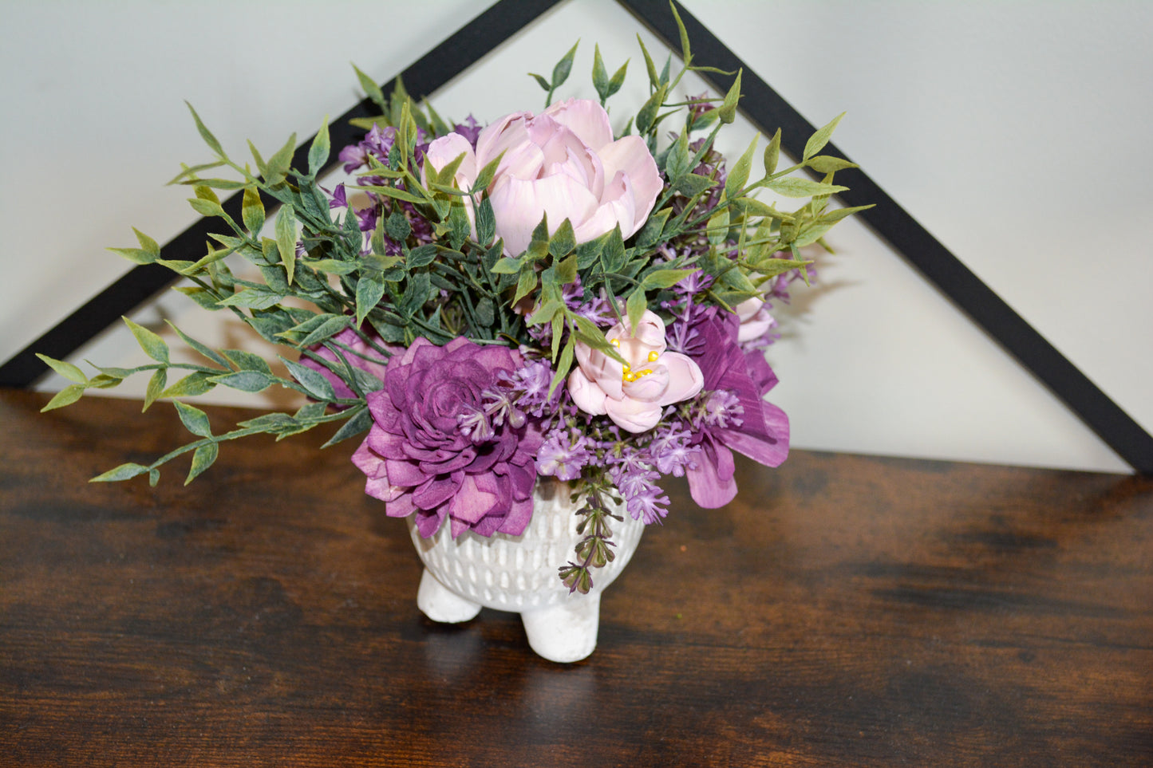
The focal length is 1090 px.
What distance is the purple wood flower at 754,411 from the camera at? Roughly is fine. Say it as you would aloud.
four hundred seventy-three millimetres
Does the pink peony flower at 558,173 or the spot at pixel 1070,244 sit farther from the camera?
the spot at pixel 1070,244
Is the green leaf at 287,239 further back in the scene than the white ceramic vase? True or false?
false
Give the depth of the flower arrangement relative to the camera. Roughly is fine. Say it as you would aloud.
four hundred ninety-seven millimetres
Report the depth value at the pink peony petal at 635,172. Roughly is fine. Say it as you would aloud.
four hundred sixty-one millimetres
